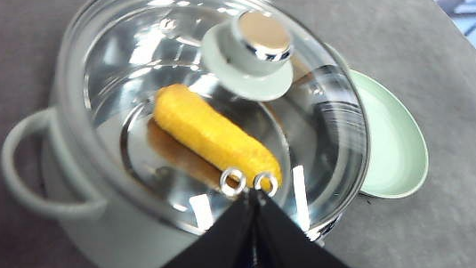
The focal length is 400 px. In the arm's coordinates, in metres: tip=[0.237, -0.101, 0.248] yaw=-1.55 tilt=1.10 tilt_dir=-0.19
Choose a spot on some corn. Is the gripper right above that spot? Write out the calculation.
Corn: at (207, 133)
Spot straight below the gripper: below the image
Error right in the image ≈ 0.018 m
Error up in the image ≈ 0.147 m
Image right, in the arm's axes = (cos(yaw), sin(yaw)) = (cos(-1.55), sin(-1.55)) = (0.021, -1.000)
Image up, in the arm's axes = (-sin(yaw), cos(yaw)) = (1.000, 0.021)
Move = error right × image right + error up × image up = 0.018 × (0.021, -1.000) + 0.147 × (1.000, 0.021) = (0.147, -0.015) m
Goal = tip + move = (0.237, -0.101) + (0.147, -0.015) = (0.384, -0.116) m
Distance to move = √(0.147² + (-0.015)²) = 0.148 m
Lined up (within 0.02 m)? 0.148 ≥ 0.02, so no
